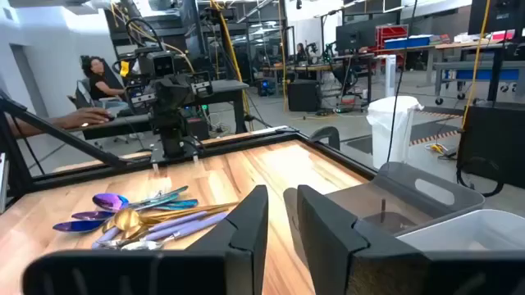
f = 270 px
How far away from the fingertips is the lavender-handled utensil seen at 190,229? Roughly 0.354 metres
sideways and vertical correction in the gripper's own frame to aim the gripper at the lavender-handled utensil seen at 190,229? Left: 0.123 metres; down: 0.212 metres
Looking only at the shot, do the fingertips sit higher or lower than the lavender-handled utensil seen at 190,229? Higher
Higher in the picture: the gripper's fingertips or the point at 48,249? The gripper's fingertips
